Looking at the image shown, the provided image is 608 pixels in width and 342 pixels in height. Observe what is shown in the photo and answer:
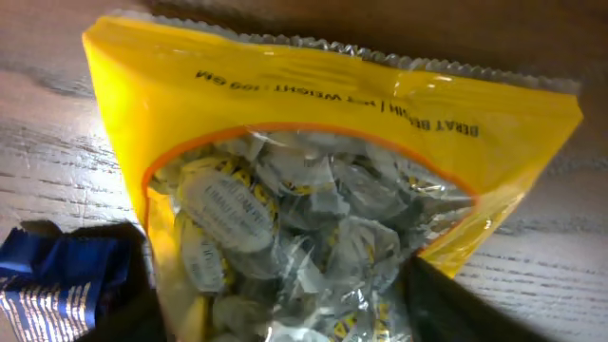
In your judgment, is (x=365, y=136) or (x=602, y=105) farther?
(x=602, y=105)

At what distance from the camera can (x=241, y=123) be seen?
62 mm

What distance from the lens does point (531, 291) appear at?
0.386ft

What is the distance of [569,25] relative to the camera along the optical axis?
0.248 feet

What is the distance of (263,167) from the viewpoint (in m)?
0.066

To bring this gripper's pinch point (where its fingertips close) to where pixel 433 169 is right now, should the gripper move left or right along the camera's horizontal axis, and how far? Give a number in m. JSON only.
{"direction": "right", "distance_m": 0.029}

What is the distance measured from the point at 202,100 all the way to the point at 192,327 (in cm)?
5.1

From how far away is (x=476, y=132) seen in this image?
7.1 cm

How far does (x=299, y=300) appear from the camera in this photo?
7.1 cm

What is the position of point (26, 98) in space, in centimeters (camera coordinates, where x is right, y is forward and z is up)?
(-7.3, 8.1, 1.9)

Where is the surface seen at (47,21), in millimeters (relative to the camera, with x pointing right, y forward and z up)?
(-61, 73, 35)

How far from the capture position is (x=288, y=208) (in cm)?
6.8

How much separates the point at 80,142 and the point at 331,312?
0.270 feet

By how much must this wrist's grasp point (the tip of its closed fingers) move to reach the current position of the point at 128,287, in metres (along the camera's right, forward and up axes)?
(-0.063, 0.016, -0.008)

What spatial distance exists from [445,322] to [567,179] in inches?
2.69

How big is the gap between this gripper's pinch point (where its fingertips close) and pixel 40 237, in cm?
8.3

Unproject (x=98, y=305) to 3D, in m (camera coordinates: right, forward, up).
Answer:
(-0.061, 0.091, -0.041)

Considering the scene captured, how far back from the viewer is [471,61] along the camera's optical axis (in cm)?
7.9

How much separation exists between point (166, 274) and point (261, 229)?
26 mm

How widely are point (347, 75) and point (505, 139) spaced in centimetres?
4.1

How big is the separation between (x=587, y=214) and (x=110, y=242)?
157mm

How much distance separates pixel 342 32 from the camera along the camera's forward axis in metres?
0.076

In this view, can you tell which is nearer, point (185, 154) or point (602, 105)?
point (185, 154)

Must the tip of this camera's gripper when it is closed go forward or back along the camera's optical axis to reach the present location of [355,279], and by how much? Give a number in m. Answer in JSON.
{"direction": "back", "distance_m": 0.024}
